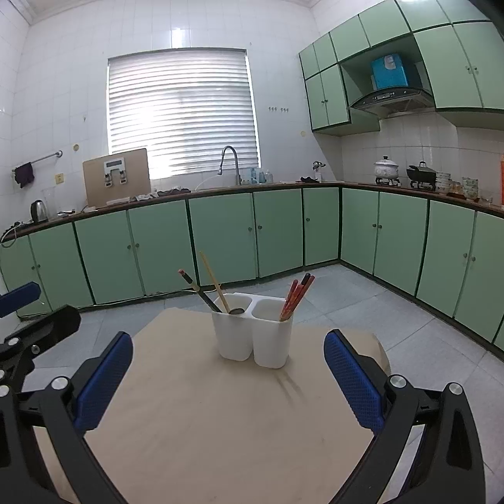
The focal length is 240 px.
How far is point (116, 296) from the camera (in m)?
1.726
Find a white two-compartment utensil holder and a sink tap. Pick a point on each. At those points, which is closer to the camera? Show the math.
White two-compartment utensil holder: pixel (257, 329), depth ≈ 40.5 cm
Sink tap: pixel (237, 177), depth ≈ 209.5 cm
Compare the depths: 40.5 < 209.5
Closer to the camera: white two-compartment utensil holder
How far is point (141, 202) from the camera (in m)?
1.573
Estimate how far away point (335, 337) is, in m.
0.102
